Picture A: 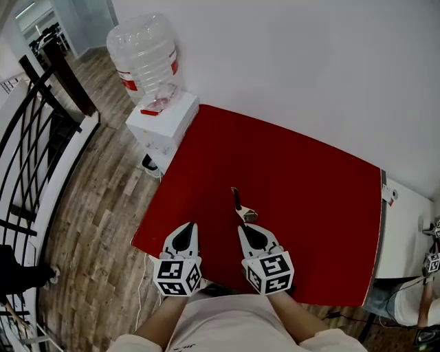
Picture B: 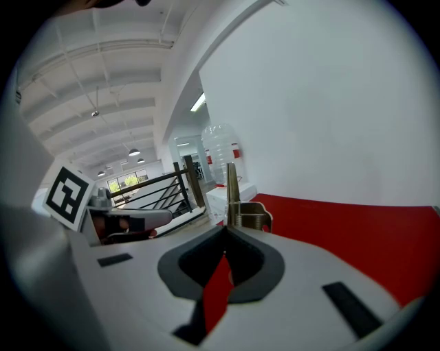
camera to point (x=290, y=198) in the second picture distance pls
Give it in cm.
59.1
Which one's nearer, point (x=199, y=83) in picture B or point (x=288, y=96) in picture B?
point (x=288, y=96) in picture B
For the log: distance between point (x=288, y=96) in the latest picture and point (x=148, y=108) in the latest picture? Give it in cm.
502.9
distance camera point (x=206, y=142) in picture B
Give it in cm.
68.9
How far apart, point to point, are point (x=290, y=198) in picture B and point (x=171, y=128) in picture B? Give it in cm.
306.4
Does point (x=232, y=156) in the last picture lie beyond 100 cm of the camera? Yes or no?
no
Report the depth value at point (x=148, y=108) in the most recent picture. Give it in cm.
331.6
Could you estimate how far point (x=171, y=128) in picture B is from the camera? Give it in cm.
258.0
